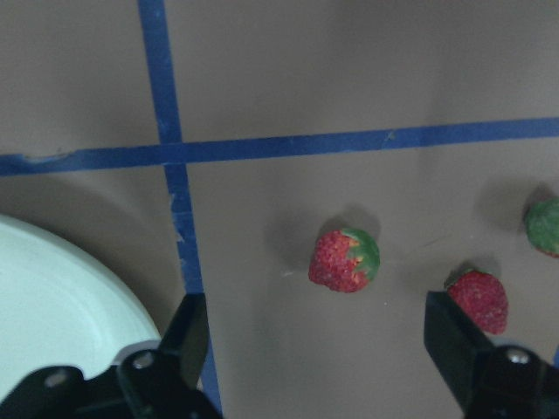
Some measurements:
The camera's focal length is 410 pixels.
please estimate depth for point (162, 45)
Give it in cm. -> That's 16.0 cm.
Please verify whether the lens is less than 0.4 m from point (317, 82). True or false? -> True.
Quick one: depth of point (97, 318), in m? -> Somewhere near 0.208 m.
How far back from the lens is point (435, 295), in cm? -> Roughly 14.1 cm from the viewpoint.
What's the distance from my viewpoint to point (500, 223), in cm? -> 21.9 cm, roughly.
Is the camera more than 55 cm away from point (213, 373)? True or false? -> False.
